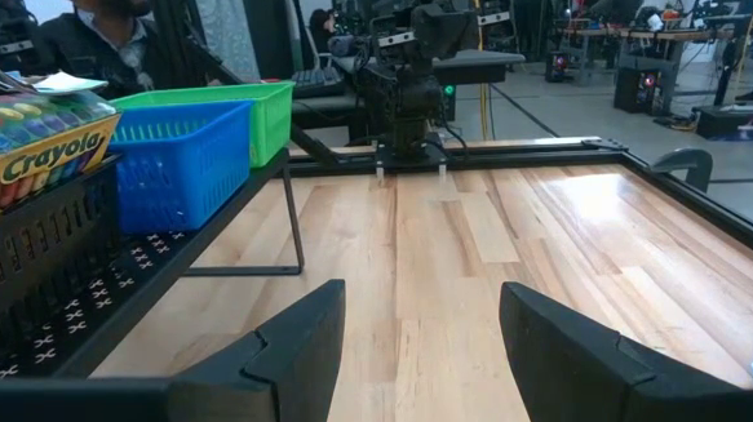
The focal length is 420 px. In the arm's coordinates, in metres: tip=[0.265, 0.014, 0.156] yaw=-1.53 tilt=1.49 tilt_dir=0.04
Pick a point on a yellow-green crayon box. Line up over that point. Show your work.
Yellow-green crayon box: at (47, 132)
Going straight down, the gripper lands: below the image
Error right in the image ≈ -0.128 m
Error up in the image ≈ 0.053 m
Image right, in the arm's axes = (cos(yaw), sin(yaw)) = (cos(-1.53), sin(-1.53)) = (0.041, -0.999)
Image up, in the arm's axes = (-sin(yaw), cos(yaw)) = (0.999, 0.041)
Move = error right · image right + error up · image up = -0.128 · (0.041, -0.999) + 0.053 · (0.999, 0.041) = (0.048, 0.130) m
New position = tip + move = (0.265, 0.014) + (0.048, 0.130) = (0.313, 0.144) m
Length of the move = √(0.048² + 0.130²) = 0.139 m
Lined up before the move (within 0.02 m)? 0.139 ≥ 0.02, so no
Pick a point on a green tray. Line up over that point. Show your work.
Green tray: at (270, 127)
Going straight down, the gripper lands: below the image
Error right in the image ≈ -0.111 m
Error up in the image ≈ 0.254 m
Image right, in the arm's axes = (cos(yaw), sin(yaw)) = (cos(-1.53), sin(-1.53)) = (0.041, -0.999)
Image up, in the arm's axes = (-sin(yaw), cos(yaw)) = (0.999, 0.041)
Move = error right · image right + error up · image up = -0.111 · (0.041, -0.999) + 0.254 · (0.999, 0.041) = (0.249, 0.121) m
New position = tip + move = (0.265, 0.014) + (0.249, 0.121) = (0.514, 0.135) m
Length of the move = √(0.249² + 0.121²) = 0.277 m
Lined up before the move (within 0.02 m)? 0.277 ≥ 0.02, so no
